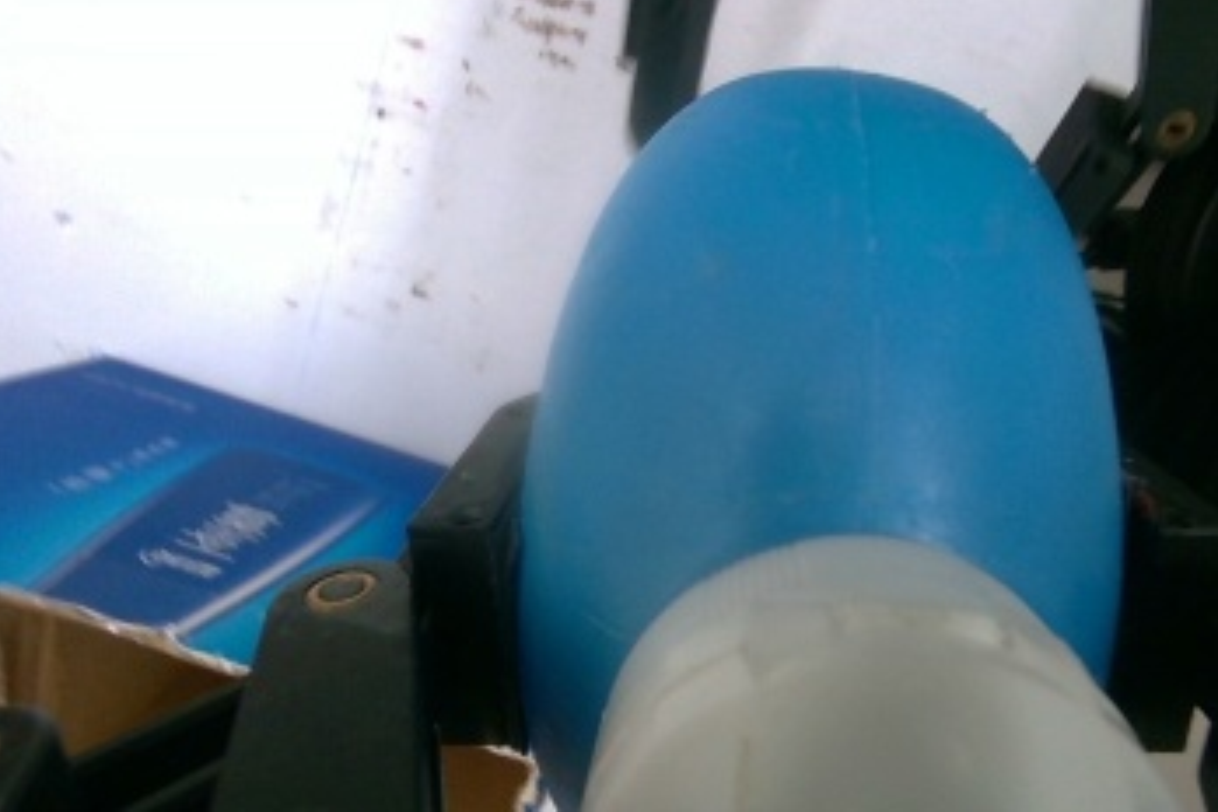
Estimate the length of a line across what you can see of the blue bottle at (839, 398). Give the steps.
Physical size ≈ 6.1 cm
Edge pixels: (531, 474), (1096, 336)
Apparent size = √((1096 - 531)² + (474 - 336)²) = 582 px
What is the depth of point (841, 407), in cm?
6.8
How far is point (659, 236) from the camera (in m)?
0.08
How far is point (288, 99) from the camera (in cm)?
31.9
